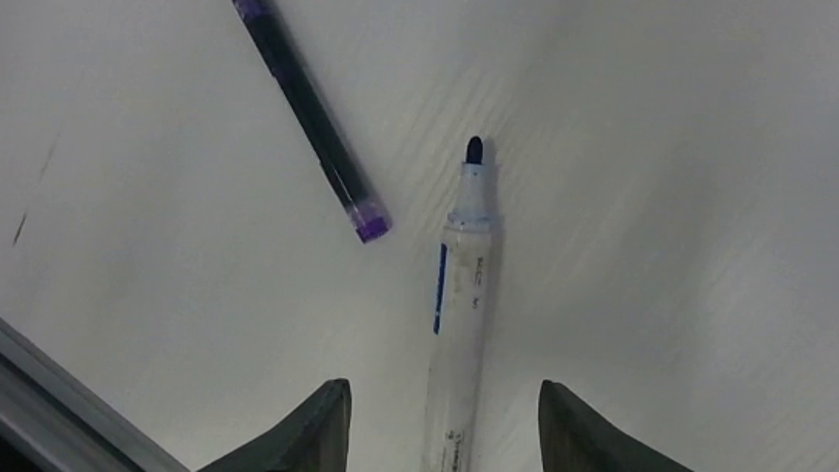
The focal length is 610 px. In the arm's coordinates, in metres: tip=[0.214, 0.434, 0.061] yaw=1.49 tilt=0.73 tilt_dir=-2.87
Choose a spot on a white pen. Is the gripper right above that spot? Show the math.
White pen: at (468, 233)
Spot straight below the gripper: (488, 352)
Offset right in the image ≈ -0.003 m
Offset up in the image ≈ 0.038 m
Image right, in the arm's axes = (cos(yaw), sin(yaw)) = (cos(1.49), sin(1.49)) = (0.081, 0.997)
Image up, in the arm's axes = (-sin(yaw), cos(yaw)) = (-0.997, 0.081)
Move = offset right × image right + offset up × image up = -0.003 × (0.081, 0.997) + 0.038 × (-0.997, 0.081) = (-0.038, 0.000) m
Target = tip + move = (0.214, 0.434) + (-0.038, 0.000) = (0.176, 0.434) m
Distance to move = √((-0.038)² + 0.000²) = 0.038 m
Lined up (within 0.02 m)? 0.038 ≥ 0.02, so no
